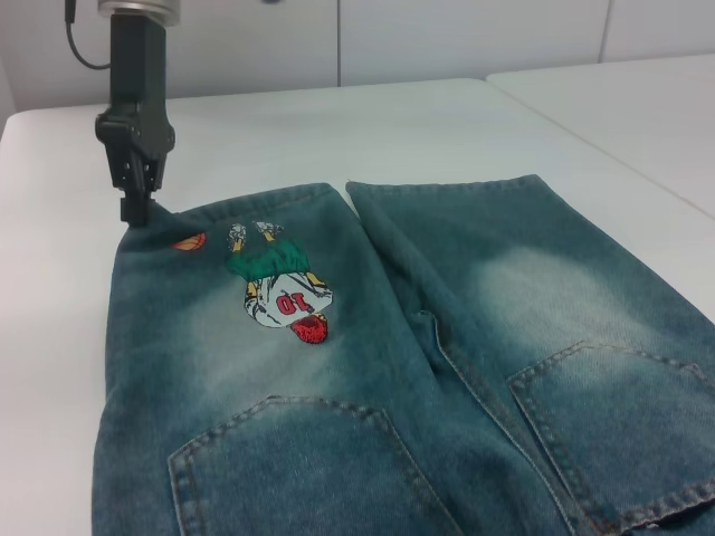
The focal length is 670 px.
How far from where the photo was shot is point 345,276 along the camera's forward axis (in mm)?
486

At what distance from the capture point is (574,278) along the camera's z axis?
19.35 inches

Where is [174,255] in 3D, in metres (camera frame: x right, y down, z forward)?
(-0.143, -0.011, 0.511)

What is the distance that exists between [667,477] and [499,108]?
58.2 cm

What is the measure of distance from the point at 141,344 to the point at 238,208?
19.2cm

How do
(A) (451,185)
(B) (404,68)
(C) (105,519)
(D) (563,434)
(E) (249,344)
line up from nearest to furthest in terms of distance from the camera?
(C) (105,519) → (D) (563,434) → (E) (249,344) → (A) (451,185) → (B) (404,68)

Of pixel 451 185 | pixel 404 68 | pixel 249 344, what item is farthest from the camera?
pixel 404 68

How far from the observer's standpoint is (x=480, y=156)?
698 millimetres

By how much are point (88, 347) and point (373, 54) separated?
0.617 meters

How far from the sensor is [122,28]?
465 mm

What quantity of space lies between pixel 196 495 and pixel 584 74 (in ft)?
2.776

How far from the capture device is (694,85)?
36.51 inches

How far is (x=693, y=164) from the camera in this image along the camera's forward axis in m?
0.688

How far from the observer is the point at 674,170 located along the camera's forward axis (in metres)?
0.673

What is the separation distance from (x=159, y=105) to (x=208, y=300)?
151 mm

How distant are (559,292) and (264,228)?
0.773 feet

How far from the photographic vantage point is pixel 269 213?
1.880 feet

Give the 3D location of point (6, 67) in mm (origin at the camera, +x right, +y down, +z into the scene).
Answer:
(-414, -234, 789)

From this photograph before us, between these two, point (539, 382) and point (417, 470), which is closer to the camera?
point (417, 470)

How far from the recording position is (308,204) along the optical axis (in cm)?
58.5

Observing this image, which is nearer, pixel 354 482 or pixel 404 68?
pixel 354 482

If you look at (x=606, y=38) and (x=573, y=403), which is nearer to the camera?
(x=573, y=403)

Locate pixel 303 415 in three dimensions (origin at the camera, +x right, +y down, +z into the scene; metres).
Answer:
(-0.033, 0.079, 0.367)
